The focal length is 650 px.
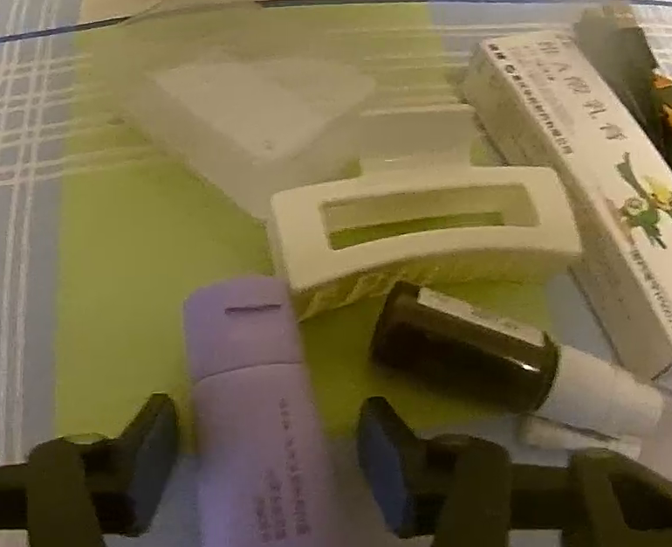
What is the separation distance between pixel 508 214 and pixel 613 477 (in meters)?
0.107

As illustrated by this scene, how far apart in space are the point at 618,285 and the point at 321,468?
10.4 cm

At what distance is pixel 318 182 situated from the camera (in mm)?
182

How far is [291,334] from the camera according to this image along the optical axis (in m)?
0.146

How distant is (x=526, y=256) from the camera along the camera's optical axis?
0.174m

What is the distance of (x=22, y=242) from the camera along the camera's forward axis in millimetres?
187

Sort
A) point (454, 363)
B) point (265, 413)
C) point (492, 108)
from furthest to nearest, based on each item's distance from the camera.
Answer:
point (492, 108) → point (454, 363) → point (265, 413)

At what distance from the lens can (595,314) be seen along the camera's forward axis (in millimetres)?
194

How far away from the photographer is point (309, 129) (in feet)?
0.713

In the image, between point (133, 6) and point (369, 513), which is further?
point (133, 6)

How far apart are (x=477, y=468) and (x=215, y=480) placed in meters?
0.061

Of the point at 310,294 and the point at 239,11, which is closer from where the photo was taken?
the point at 310,294

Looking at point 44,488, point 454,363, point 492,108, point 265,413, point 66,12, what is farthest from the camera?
point 66,12

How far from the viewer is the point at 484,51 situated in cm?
21.1

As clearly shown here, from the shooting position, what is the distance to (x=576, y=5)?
26.7 centimetres

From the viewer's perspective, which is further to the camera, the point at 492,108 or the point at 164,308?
the point at 492,108

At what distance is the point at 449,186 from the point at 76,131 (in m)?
0.129

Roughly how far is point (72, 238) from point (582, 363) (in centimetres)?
15.3

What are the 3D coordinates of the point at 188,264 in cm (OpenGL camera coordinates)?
(-4.4, 0.3, -18.9)

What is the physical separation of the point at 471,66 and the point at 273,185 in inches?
3.33

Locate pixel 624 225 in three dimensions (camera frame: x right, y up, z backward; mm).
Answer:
(86, 14, -178)

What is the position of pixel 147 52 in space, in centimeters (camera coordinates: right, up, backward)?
(-7.0, 8.4, -22.9)

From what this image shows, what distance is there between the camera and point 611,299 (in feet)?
0.597
